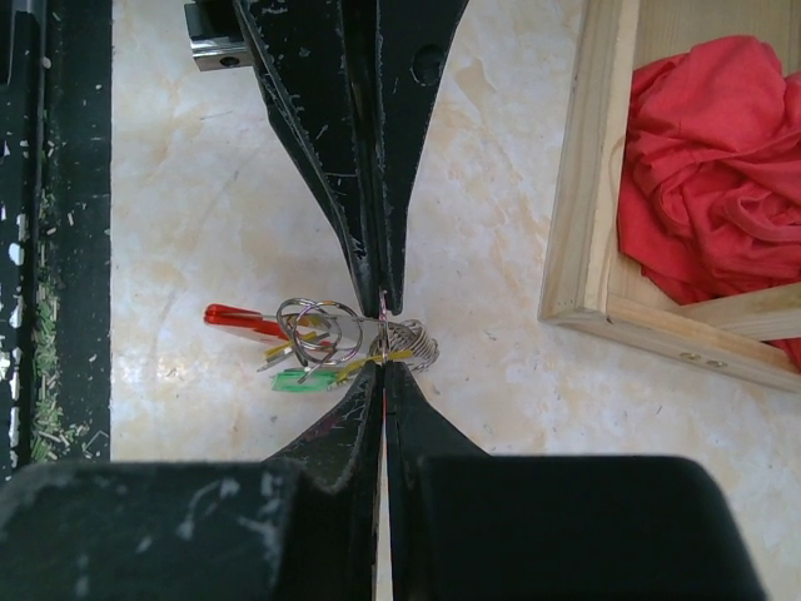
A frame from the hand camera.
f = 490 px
The image puts the red cloth @ (x=710, y=187) at a depth of 33.0 centimetres.
The lateral move that lines the hand up with the red cloth @ (x=710, y=187) is 21.5 centimetres to the right.
